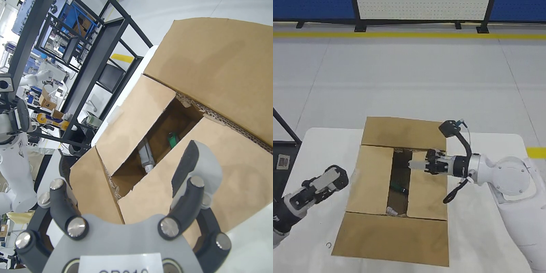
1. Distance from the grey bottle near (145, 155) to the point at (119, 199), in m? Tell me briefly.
Somewhere around 0.162m.
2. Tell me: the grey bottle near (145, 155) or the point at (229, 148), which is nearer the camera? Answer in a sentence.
The point at (229, 148) is closer to the camera.
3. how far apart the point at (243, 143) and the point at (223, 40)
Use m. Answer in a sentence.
They're about 0.155m apart.
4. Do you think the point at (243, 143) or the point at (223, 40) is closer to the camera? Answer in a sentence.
The point at (243, 143) is closest.
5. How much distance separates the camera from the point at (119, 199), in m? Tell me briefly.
About 0.236m from the camera.
